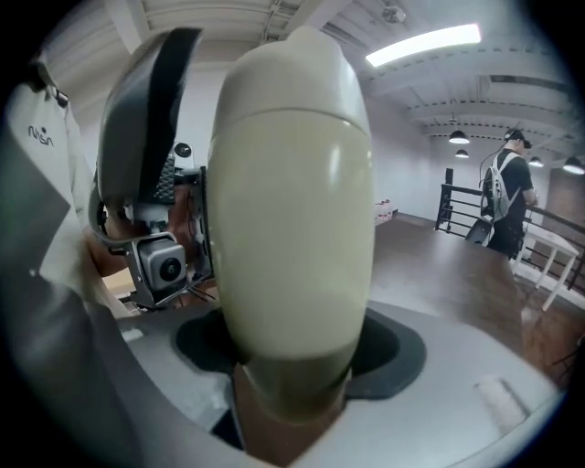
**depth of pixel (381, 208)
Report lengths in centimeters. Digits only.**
236.9

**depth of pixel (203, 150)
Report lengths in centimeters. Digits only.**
115.8

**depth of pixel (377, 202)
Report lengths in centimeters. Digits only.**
247.0

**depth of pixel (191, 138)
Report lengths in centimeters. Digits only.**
107.8

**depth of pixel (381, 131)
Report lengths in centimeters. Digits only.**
206.4

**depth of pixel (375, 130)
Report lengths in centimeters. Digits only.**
199.3

